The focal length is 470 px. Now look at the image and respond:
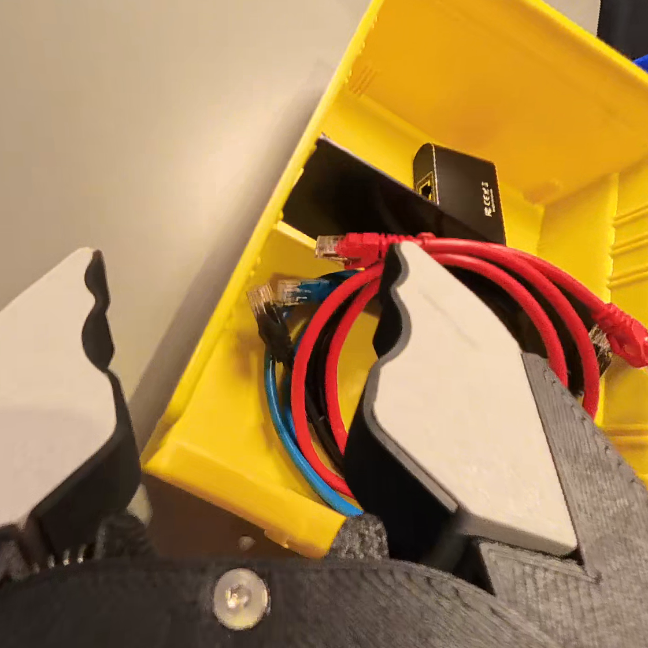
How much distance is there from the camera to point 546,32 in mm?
270

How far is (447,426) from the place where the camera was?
0.080 meters

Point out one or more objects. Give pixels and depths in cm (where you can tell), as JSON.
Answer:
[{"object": "black cord", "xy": [274, 328]}, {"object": "small black switch box", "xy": [460, 190], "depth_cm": 31.2}, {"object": "coiled red ethernet cord", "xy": [536, 287]}, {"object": "blue cord", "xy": [279, 419]}, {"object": "yellow bin", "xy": [493, 88], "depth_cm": 30.5}]

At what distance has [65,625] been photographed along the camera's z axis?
48mm

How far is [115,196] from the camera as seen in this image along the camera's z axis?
0.232 m

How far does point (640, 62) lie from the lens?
454 mm

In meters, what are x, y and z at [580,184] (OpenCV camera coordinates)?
(0.172, -0.102, 0.352)

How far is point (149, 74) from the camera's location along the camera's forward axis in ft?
0.845

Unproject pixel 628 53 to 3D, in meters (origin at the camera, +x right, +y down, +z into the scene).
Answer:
(1.375, -1.295, 2.323)

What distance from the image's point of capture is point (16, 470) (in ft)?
0.206

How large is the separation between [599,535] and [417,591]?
2.8cm

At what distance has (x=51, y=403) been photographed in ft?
0.238

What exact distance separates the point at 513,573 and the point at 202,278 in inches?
8.27
